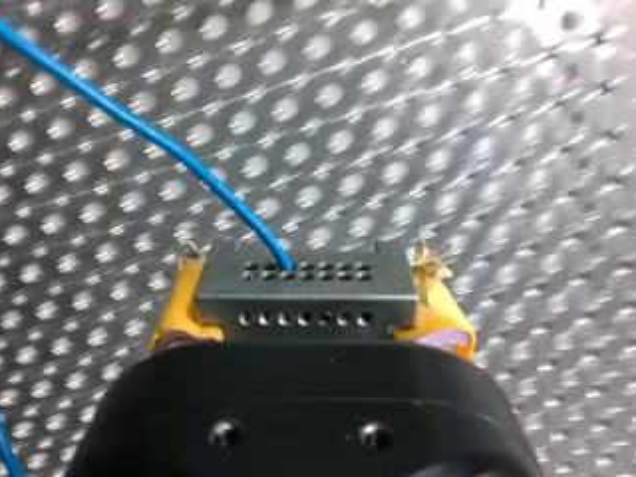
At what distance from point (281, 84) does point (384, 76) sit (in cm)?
4.4

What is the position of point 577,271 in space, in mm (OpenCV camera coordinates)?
(118, 15, 276)

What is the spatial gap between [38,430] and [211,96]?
0.203 m

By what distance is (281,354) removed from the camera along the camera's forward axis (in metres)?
0.086

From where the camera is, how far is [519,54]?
0.816ft

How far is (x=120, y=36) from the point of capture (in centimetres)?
25.5

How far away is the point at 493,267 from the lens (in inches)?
10.91

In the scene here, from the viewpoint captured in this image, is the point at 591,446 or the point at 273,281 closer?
the point at 273,281

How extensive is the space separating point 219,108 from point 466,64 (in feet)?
0.349

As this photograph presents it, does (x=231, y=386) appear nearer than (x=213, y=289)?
Yes

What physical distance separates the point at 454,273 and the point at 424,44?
0.338ft

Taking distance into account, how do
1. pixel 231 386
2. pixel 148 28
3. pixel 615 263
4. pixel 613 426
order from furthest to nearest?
pixel 613 426 → pixel 615 263 → pixel 148 28 → pixel 231 386

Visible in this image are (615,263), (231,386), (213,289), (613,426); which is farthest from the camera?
(613,426)

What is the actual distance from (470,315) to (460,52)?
12.0cm

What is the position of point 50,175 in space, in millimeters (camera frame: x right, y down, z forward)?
(-124, -29, 275)

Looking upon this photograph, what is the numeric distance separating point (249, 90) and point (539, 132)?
0.126 m

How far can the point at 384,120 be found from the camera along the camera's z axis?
259mm

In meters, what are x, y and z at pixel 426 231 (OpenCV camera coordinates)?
(0.050, -0.003, 0.274)

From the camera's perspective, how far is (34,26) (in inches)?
10.06

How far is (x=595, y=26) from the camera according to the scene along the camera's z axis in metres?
0.244

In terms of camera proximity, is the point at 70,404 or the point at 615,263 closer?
the point at 615,263

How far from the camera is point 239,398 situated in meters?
0.079

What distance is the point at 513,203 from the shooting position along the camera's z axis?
0.268 metres
